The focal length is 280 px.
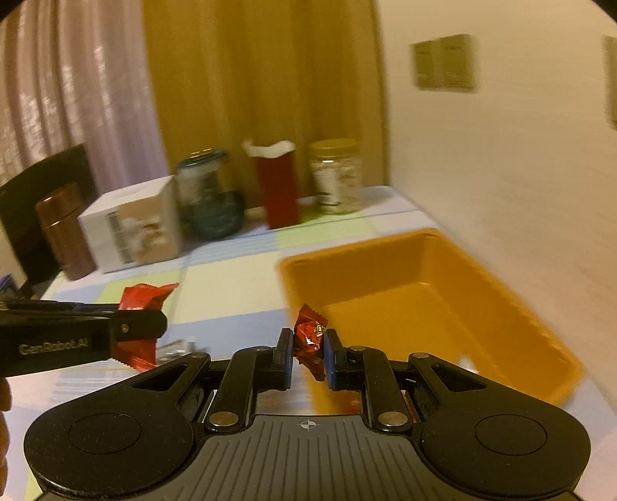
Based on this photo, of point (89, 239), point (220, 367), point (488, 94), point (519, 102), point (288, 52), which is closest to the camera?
point (220, 367)

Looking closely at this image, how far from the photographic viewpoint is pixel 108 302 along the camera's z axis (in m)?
0.41

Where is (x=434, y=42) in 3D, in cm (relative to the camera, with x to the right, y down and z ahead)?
(20.5, -35.3, 32.5)

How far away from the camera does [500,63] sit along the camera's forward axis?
225 millimetres

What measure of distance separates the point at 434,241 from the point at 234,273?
291 mm

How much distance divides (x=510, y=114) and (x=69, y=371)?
0.66m

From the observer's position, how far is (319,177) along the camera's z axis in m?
0.53

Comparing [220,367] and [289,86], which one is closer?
[220,367]

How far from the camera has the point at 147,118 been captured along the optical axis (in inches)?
44.73

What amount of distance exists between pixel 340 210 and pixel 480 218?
0.27 metres

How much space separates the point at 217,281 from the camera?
423 millimetres

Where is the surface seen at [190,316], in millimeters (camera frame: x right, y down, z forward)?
(-156, 72, 362)

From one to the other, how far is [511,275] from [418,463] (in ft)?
1.23

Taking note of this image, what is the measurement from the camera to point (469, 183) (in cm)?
37.3

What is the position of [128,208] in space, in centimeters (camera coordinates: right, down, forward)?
(-31.5, -9.7, 43.5)

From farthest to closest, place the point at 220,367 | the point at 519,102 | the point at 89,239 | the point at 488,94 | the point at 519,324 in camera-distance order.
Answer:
1. the point at 89,239
2. the point at 488,94
3. the point at 519,102
4. the point at 519,324
5. the point at 220,367

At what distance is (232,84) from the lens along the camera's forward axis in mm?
495

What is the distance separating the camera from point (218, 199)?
1.629ft

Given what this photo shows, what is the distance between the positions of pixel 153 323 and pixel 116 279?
1.411 ft

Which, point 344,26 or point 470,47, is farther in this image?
point 344,26

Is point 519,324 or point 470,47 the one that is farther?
point 470,47

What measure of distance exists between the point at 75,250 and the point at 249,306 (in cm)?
43.2

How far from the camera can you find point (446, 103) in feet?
1.20
